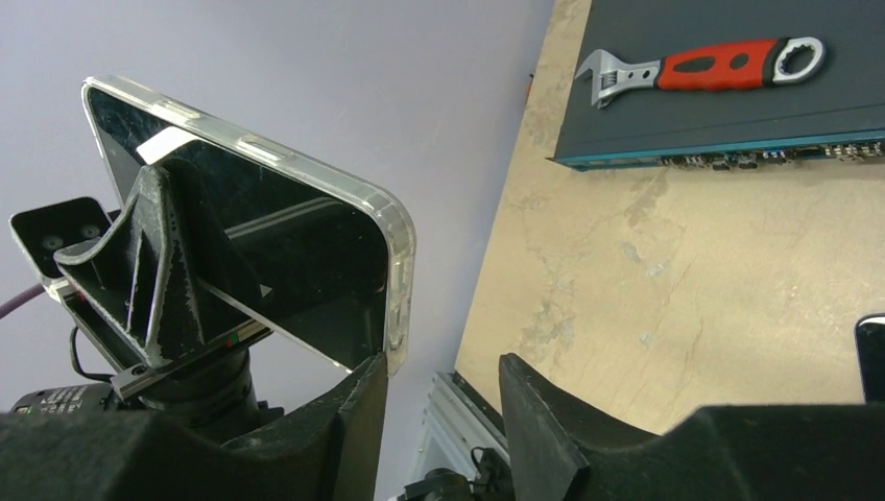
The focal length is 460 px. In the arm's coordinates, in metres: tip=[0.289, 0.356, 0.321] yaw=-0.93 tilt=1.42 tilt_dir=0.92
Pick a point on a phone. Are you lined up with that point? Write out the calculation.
Phone: at (317, 227)
Going straight down, the gripper lands at: (445, 336)
Error right in the picture ≈ 0.010 m (as if seen from straight overhead; perspective puts the point's pixel left of the landing spot)
Error up in the picture ≈ 0.024 m
Picture right, in the arm's axes = (cos(yaw), sin(yaw)) = (cos(-0.93), sin(-0.93)) = (0.598, -0.802)
Picture up, in the arm's axes = (-sin(yaw), cos(yaw)) = (0.802, 0.598)
Move = error right × picture right + error up × picture up = 0.010 × (0.598, -0.802) + 0.024 × (0.802, 0.598) = (0.025, 0.006) m
Target = tip + move = (0.289, 0.356) + (0.025, 0.006) = (0.314, 0.362) m
Distance to move = √(0.025² + 0.006²) = 0.026 m
Lined up (within 0.02 m)? 0.026 ≥ 0.02, so no
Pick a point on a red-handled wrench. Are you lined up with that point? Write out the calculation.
Red-handled wrench: at (742, 65)
Going straight down, the gripper lands at: (445, 336)
Error right in the picture ≈ 0.019 m
Error up in the picture ≈ 0.241 m
Picture right, in the arm's axes = (cos(yaw), sin(yaw)) = (cos(-0.93), sin(-0.93)) = (0.598, -0.802)
Picture up, in the arm's axes = (-sin(yaw), cos(yaw)) = (0.802, 0.598)
Move = error right × picture right + error up × picture up = 0.019 × (0.598, -0.802) + 0.241 × (0.802, 0.598) = (0.205, 0.129) m
Target = tip + move = (0.289, 0.356) + (0.205, 0.129) = (0.494, 0.485) m
Distance to move = √(0.205² + 0.129²) = 0.242 m
Lined up (within 0.02 m)? 0.242 ≥ 0.02, so no
